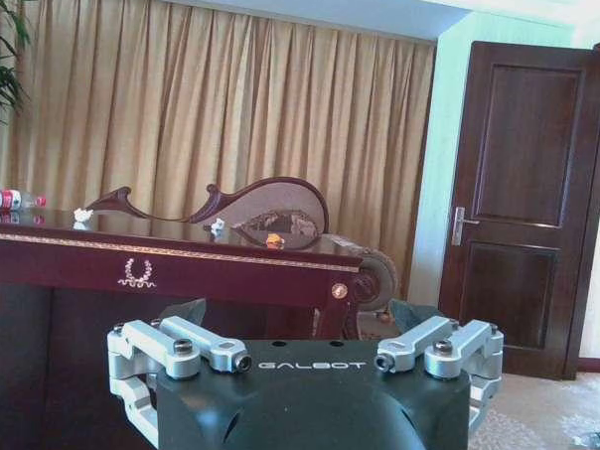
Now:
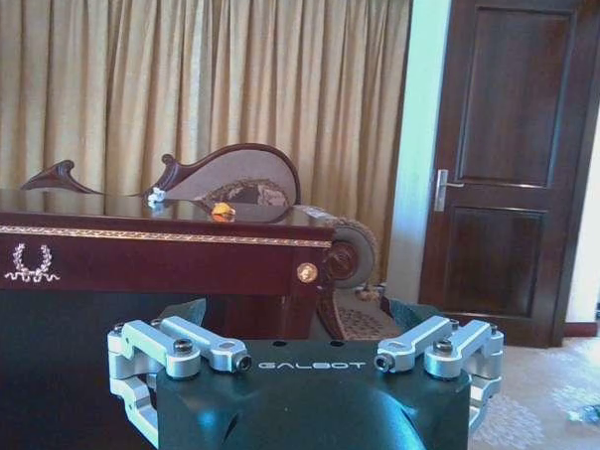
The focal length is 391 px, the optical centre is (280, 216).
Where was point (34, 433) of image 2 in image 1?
[105, 415]
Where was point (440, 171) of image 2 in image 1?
[457, 208]
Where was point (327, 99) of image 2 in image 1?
[355, 138]
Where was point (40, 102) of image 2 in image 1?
[102, 134]
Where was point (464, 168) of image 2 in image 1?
[480, 206]
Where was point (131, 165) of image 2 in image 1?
[176, 191]
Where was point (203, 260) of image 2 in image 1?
[261, 277]
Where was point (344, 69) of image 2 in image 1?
[371, 110]
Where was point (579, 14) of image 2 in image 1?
[588, 72]
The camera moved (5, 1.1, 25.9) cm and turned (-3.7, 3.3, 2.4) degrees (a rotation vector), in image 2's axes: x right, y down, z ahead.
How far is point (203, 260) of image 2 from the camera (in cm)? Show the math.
Same point in image 1: (261, 277)
Lens distortion: small
Corrected for the turn = (261, 277) rotated by (3.7, -3.3, -2.4) degrees = (241, 253)
Shift in x = 241 - 203 = 38 px
Pixels from centre = 241 - 280 = -39 px
Depth = (focal length * move right - pixels from centre * move ahead) / shift = (391 * 5 - (-39) * 25.9) / 38 = (1955 - (-1010.1)) / 38 = 2965.1 / 38 = 78.0 cm
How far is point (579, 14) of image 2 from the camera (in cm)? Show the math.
Same point in image 1: (588, 72)
Lens distortion: small
Corrected for the turn = (588, 72) rotated by (3.7, -3.3, -2.4) degrees = (554, 37)
Shift in x = 554 - 579 = -25 px
Pixels from centre = 554 - 280 = 274 px
Depth = (focal length * move right - pixels from centre * move ahead) / shift = (391 * 5 - 274 * 25.9) / (-25) = (1955 - 7096.6) / (-25) = -5141.6 / (-25) = 205.7 cm
